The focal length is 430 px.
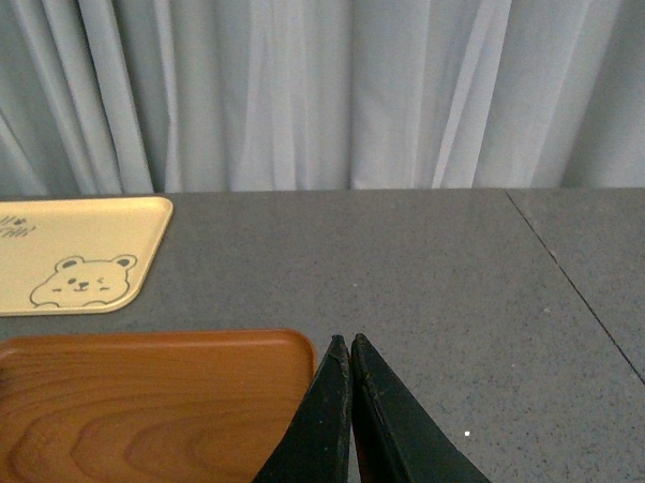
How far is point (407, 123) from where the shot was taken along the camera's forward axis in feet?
1.869

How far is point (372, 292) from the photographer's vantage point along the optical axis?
18.07 inches

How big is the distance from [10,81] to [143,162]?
19.2 cm

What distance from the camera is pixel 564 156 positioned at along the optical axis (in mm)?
643

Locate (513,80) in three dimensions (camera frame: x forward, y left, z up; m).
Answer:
(0.549, -0.243, 0.205)

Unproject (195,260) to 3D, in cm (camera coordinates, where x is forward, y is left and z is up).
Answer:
(50.6, 15.2, -2.3)

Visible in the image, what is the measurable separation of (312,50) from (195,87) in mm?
161

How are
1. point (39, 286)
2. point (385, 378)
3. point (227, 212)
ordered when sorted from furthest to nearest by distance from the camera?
1. point (227, 212)
2. point (39, 286)
3. point (385, 378)

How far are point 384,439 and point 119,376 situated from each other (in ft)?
1.199

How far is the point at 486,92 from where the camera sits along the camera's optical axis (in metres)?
0.538

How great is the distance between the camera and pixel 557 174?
659 mm

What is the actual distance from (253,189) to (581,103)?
478 millimetres

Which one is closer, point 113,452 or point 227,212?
point 113,452

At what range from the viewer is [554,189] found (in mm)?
651

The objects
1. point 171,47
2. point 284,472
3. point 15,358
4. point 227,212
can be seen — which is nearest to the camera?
point 284,472

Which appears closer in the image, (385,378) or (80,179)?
(385,378)

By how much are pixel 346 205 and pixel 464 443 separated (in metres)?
0.368

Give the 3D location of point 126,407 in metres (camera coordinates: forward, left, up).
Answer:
(0.342, 0.160, -0.136)

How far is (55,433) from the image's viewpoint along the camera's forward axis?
1.062ft

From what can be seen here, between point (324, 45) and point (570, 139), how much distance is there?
1.264ft

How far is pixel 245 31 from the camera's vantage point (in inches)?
19.79

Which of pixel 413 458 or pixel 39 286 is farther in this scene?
pixel 39 286

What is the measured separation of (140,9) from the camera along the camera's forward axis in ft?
1.667
